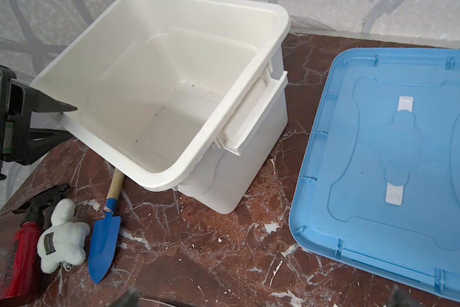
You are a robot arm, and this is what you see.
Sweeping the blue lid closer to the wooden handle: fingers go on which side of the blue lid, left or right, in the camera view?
right

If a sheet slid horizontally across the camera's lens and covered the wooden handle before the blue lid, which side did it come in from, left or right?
left

